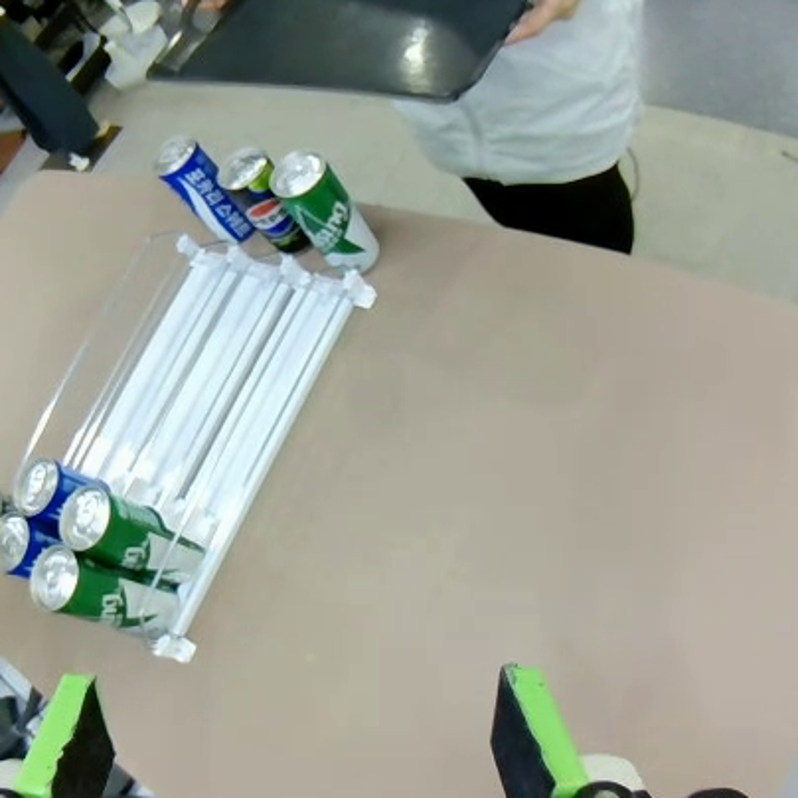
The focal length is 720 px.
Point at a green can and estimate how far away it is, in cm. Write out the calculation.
Pixel: (309, 190)
Opposite edges: (304, 230), (348, 196)
Size in the image = sqrt((348 - 304)^2 + (230 - 196)^2) = 56 px
Actual size ≈ 4.8 cm
Depth = focal length * actual size / size in the image = 720 * 4.8 / 56 = 61.7 cm
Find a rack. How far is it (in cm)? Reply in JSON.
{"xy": [226, 332], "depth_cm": 71.5}
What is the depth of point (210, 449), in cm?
67.7
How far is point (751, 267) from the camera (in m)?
1.358
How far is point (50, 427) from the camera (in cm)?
79.8
